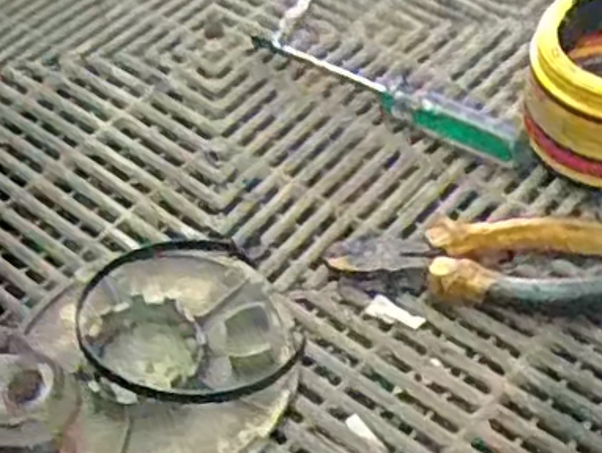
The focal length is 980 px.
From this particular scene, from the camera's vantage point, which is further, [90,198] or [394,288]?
[90,198]

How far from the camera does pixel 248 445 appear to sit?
0.434m

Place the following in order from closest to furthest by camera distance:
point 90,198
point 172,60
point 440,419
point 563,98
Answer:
point 440,419 < point 563,98 < point 90,198 < point 172,60

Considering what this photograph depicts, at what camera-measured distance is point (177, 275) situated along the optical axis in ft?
1.641

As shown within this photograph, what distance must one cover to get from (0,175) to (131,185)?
73 millimetres

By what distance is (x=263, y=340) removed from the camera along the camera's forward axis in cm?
47.4

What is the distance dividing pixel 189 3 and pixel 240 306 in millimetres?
244

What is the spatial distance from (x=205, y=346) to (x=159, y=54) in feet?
0.747

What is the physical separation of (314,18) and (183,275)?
8.35 inches

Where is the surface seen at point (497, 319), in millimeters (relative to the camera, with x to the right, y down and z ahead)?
(96, 46, 478)

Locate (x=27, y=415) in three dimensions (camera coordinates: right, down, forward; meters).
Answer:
(-0.086, 0.060, 0.314)

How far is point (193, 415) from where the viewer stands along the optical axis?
0.445m

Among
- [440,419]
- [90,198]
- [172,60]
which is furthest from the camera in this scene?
[172,60]

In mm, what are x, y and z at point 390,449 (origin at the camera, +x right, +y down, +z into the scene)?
(40, 101, 441)

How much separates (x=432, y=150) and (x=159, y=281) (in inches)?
6.72

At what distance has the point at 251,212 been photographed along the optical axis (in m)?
0.531

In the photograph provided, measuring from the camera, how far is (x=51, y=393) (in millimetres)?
317

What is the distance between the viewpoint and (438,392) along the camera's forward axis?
1.509 ft

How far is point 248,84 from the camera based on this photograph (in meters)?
0.590

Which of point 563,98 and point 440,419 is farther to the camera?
point 563,98

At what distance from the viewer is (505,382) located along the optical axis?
45.6cm

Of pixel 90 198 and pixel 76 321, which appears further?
pixel 90 198

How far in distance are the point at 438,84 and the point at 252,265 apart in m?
0.169
